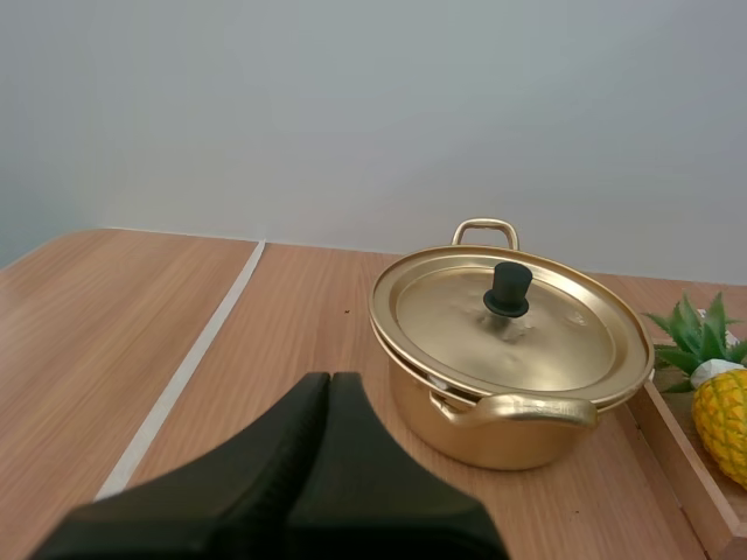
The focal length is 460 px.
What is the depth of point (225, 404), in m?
0.299
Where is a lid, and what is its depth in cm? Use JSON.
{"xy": [491, 320], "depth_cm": 27.0}
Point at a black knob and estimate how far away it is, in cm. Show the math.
Pixel: (504, 300)
Edges: (503, 315), (512, 263)
Span in pixels = √((512 − 503)² + (315 − 263)²) = 53 px
Real span ≈ 3.2 cm
Distance = focal length × real span / span in pixels = 460 × 3.2 / 53 = 27.8 cm
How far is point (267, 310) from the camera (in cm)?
39.2
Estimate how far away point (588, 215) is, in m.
0.459
